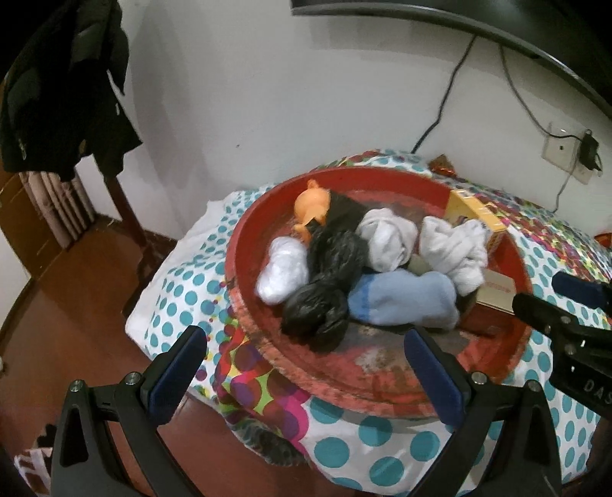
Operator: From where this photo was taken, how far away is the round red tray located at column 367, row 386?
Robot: 15.2cm.
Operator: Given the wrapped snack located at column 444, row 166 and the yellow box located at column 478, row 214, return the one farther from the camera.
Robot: The wrapped snack.
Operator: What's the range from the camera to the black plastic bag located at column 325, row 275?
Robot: 18.8cm.
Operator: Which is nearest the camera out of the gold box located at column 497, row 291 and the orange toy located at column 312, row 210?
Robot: The gold box.
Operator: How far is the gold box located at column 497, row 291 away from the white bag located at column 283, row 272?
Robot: 18.5cm.
